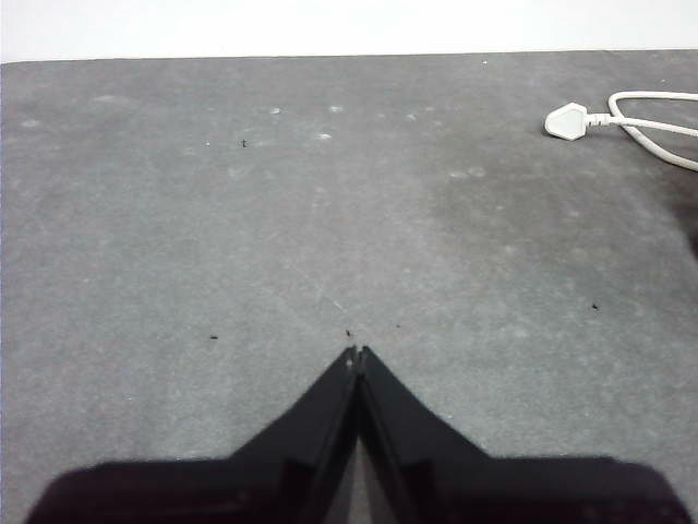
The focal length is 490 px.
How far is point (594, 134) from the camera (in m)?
0.48
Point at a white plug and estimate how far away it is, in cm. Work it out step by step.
Location: (565, 122)
Edges: (549, 114), (585, 126)
Apparent size = sqrt((585 - 549)**2 + (126 - 114)**2) = 38 px
Physical size ~ 3.5 cm
Depth = focal length * physical size / apparent size = 490 * 3.5 / 38 = 45.1 cm
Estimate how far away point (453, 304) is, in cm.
28.6
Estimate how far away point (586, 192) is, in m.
0.39
